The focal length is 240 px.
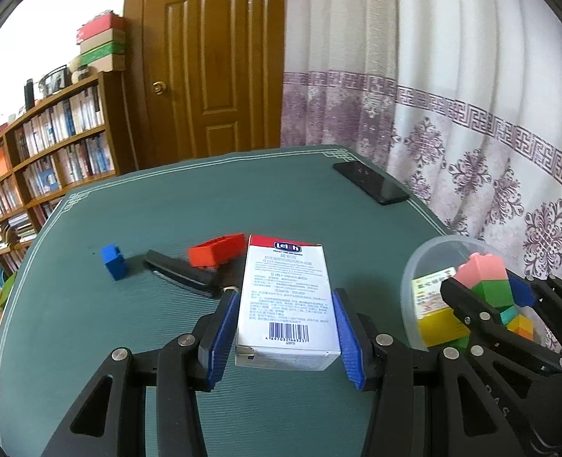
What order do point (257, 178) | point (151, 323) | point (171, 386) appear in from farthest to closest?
point (257, 178), point (151, 323), point (171, 386)

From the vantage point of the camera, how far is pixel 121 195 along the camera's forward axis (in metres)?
0.401

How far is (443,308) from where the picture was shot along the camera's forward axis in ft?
0.461

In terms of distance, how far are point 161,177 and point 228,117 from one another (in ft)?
2.794

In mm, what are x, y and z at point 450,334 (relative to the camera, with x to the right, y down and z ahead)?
(139, 86, 140)

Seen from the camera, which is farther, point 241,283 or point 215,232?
point 215,232

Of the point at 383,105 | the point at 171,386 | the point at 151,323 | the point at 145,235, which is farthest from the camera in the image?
the point at 383,105

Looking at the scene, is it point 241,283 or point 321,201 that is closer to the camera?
point 241,283

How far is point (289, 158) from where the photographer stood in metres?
0.523

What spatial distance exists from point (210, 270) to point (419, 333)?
20.3 centimetres

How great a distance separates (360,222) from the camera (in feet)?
1.088

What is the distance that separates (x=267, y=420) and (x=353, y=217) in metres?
0.288

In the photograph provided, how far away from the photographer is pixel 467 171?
1.180 feet

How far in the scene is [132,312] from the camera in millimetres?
204

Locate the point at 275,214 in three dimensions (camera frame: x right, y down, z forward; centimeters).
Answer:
(-0.8, -2.0, 34.6)

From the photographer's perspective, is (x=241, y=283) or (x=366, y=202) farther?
(x=366, y=202)

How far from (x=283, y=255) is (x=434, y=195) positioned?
1.553ft

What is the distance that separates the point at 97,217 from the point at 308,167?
439mm

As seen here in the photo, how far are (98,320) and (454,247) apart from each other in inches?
17.40

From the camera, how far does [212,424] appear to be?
12.8 cm

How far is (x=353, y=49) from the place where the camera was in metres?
0.447

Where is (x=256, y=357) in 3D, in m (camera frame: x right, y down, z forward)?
(-0.011, 0.055, 0.090)

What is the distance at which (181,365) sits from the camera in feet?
0.196
